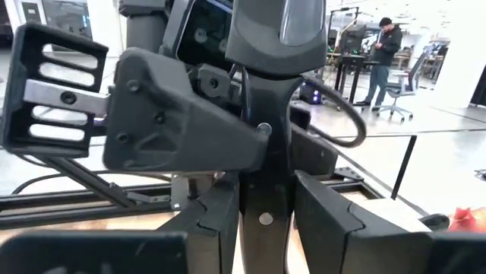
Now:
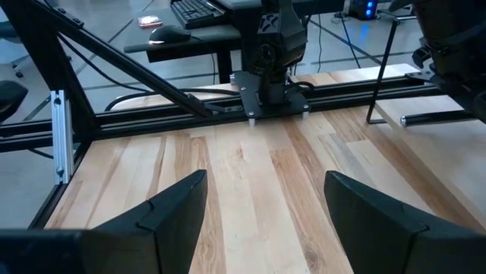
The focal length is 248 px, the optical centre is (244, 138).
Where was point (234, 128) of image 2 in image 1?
[157, 220]
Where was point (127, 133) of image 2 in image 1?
[32, 223]
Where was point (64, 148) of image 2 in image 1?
out of view
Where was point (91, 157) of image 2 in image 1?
out of view
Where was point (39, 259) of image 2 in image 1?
on the gripper
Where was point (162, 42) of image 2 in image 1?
[105, 118]
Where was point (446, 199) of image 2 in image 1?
out of view
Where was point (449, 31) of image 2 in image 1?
moved
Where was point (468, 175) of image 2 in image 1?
out of view
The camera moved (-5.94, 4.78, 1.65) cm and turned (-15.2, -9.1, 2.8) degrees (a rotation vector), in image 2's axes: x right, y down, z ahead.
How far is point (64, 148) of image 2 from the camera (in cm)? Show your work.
In image 1: out of view, so can't triangulate
Estimated depth ≈ 39.0 cm
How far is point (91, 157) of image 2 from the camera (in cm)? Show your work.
In image 1: out of view, so can't triangulate
Estimated depth ≈ 42.7 cm
